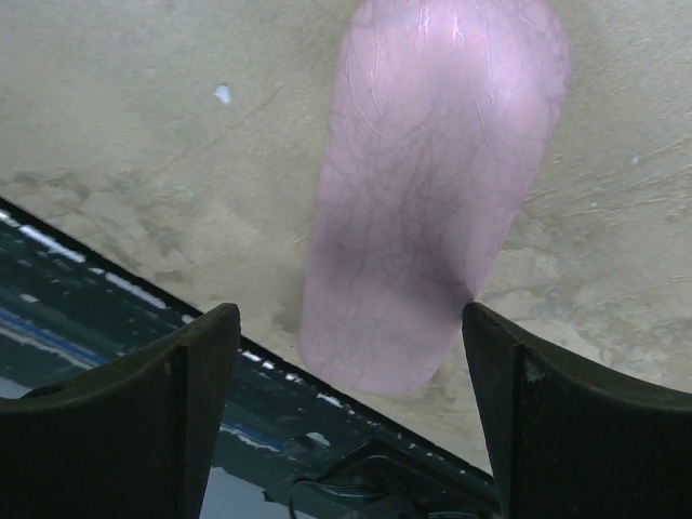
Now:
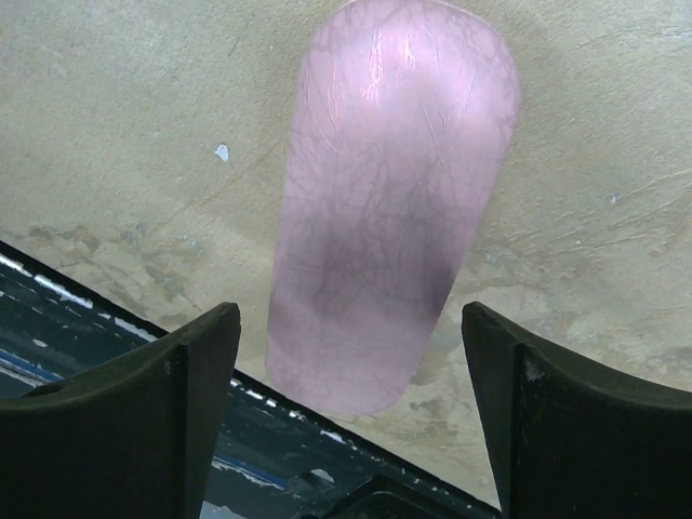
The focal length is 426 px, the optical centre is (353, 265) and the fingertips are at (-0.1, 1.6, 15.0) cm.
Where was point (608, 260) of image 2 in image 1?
[623, 224]
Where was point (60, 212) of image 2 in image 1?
[46, 157]
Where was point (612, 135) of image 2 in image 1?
[641, 87]
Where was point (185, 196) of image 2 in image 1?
[182, 142]
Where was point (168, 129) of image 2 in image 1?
[163, 66]
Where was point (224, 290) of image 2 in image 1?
[221, 246]
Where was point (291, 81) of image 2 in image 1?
[300, 14]
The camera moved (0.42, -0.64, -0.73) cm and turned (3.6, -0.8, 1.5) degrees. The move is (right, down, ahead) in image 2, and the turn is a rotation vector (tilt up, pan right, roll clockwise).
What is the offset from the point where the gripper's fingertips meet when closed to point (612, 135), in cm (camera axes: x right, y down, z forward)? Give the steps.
In image 1: (641, 87)
Lens distortion: small
Without the rotation = (641, 87) rotated by (-3.6, 0.8, -1.5) degrees = (638, 109)
Disparity in x = 638 - 612 = 26 px
Pixels from centre = 638 - 353 = 285 px
Depth = (focal length × move right - pixels from centre × move ahead) / disparity = (426 × 0.42 - 285 × (-0.73)) / 26 = (178.92 - (-208.05)) / 26 = 386.97 / 26 = 14.9 cm
Right of the camera ≈ 9.2 cm
Down from the camera ≈ -4.6 cm
From the fingertips = (right, down, depth) - fingertips = (9.2, -4.6, 14.9) - (-0.1, 1.6, 15.0) = (9.3, -6.2, -0.1) cm
Between the fingers? no
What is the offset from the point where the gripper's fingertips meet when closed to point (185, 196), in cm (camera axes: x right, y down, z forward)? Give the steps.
In image 1: (182, 142)
Lens distortion: small
Without the rotation = (182, 142) rotated by (-3.6, 0.8, -1.5) degrees = (189, 175)
Disparity in y = 175 - 196 = -21 px
Pixels from centre = 175 - 265 = -90 px
Depth = (focal length × move down - pixels from centre × move ahead) / disparity = (426 × (-0.64) - (-90) × (-0.73)) / (-21) = (-272.64 - 65.7) / (-21) = -338.34 / (-21) = 16.1 cm
Right of the camera = (x - centre x) × depth / focal length = (185 - 353) × 16.1 / 426 = -6.3 cm
Down from the camera = (y - centre y) × depth / focal length = (196 - 265) × 16.1 / 426 = -2.6 cm
From the fingertips = (right, down, depth) - fingertips = (-6.3, -2.6, 16.1) - (-0.1, 1.6, 15.0) = (-6.2, -4.2, 1.1) cm
Between the fingers? no
